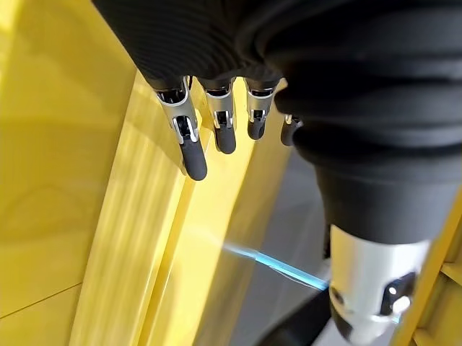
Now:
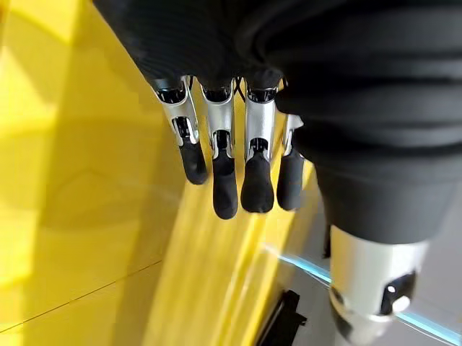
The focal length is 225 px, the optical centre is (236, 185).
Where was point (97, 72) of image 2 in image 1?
[46, 66]
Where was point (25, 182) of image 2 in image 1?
out of view
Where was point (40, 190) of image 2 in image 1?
out of view
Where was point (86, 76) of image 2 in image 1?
[34, 69]
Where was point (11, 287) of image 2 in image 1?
out of view
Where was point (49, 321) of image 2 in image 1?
out of view
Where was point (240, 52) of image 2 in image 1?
on the gripper
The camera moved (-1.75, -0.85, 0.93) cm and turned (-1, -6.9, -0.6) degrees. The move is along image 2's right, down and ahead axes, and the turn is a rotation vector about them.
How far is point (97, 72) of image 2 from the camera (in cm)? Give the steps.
In image 1: (46, 66)
Lens distortion: small
With the camera's turn undone = (46, 66) rotated by (1, 6.9, 0.6) degrees = (88, 70)
Shift in x = 88 - 97 = -9 px, too small to triangulate
Depth ≈ 26.5 cm
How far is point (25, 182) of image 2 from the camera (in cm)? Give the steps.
In image 1: out of view, so can't triangulate
Depth ≈ 23.6 cm
